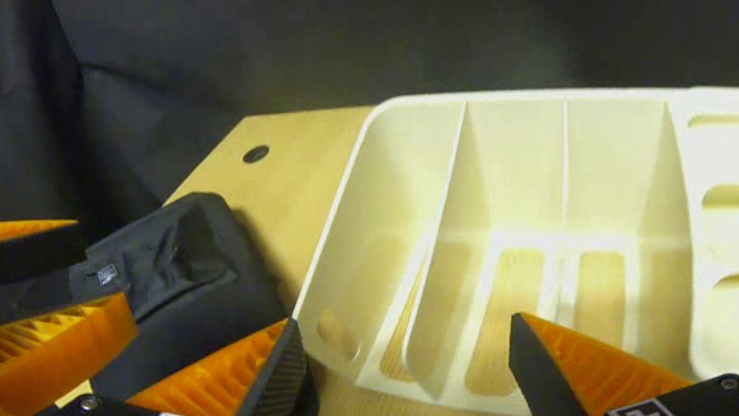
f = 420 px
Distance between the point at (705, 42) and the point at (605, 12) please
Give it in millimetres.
156 millimetres.

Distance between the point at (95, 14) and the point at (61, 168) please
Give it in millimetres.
413 millimetres.

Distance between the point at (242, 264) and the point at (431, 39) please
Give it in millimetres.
421 millimetres.

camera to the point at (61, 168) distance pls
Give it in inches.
29.8 inches.

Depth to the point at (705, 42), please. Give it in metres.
0.349 metres.

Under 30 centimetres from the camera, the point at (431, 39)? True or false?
False.

